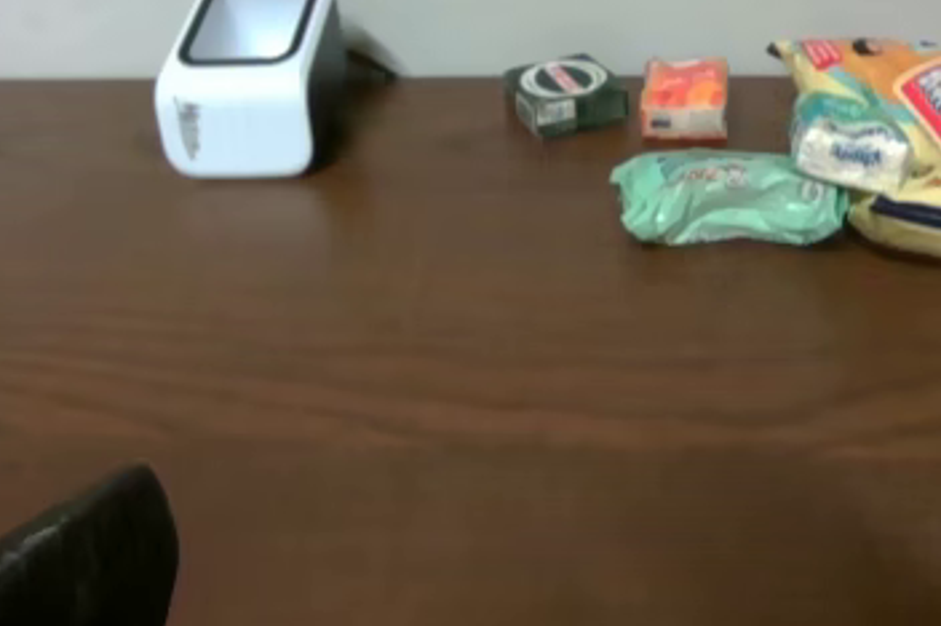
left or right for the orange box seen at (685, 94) Right, I think.
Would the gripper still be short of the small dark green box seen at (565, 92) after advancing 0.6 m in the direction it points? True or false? False.
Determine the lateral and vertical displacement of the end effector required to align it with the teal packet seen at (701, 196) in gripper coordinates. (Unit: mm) To center the teal packet seen at (701, 196) on the tool axis, the gripper moves 50 mm right and 95 mm down.
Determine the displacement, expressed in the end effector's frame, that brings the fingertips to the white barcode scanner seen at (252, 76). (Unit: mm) The gripper should go 188 mm left, 60 mm down and 387 mm forward.
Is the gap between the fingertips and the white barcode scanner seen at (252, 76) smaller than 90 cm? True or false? True.
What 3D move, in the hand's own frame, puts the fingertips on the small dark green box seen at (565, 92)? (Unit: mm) The TCP reaches the small dark green box seen at (565, 92) after a tool-frame translation of 19 mm left, 83 mm down and 434 mm forward.
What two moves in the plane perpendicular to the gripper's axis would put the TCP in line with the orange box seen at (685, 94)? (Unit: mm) The alignment correction needed for the orange box seen at (685, 94) in the gripper's frame is 52 mm right and 78 mm down.
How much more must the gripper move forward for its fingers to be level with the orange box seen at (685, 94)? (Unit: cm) 41.2 cm.
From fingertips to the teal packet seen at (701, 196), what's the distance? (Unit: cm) Close to 32.5 cm.
